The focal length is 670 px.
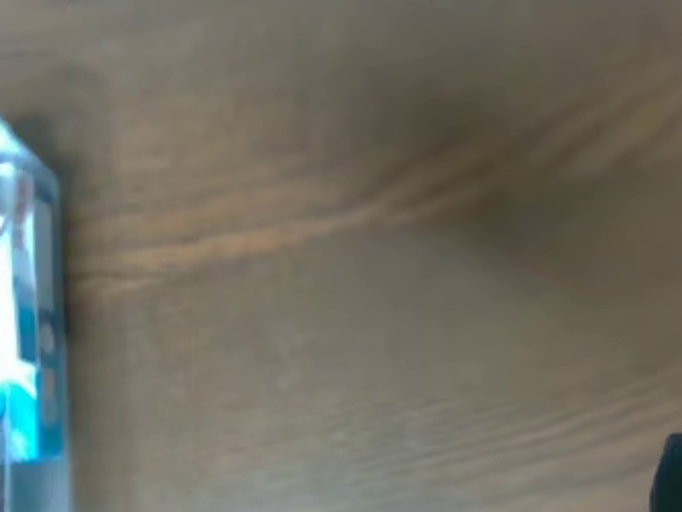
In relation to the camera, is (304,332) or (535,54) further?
(535,54)

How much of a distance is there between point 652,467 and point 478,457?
8.7 centimetres

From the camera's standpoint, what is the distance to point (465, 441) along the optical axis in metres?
0.358

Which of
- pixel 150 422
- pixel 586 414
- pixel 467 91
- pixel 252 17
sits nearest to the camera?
pixel 586 414

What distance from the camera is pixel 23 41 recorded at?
18.96 inches

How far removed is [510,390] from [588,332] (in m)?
0.053

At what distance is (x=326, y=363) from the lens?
380 mm

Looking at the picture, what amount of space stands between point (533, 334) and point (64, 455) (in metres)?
0.275

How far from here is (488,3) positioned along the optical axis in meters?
0.439

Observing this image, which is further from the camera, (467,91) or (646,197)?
(467,91)

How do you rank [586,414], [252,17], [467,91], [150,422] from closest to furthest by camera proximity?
[586,414]
[150,422]
[467,91]
[252,17]

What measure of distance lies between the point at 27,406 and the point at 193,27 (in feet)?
0.900

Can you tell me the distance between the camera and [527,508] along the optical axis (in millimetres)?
344

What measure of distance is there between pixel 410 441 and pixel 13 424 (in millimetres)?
218

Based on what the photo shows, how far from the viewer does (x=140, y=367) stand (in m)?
0.393

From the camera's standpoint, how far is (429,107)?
421 mm

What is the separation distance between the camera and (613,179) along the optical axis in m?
0.391

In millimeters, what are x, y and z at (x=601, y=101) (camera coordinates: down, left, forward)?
(-95, -159, 407)

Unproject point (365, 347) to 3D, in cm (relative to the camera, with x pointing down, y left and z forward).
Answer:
(5.2, -1.4, 38.0)

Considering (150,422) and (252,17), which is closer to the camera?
(150,422)

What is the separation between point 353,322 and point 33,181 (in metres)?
0.214

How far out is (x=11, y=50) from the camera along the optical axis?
48.1 centimetres

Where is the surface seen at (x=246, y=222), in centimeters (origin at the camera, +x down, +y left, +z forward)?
(-2.1, 5.9, 41.3)
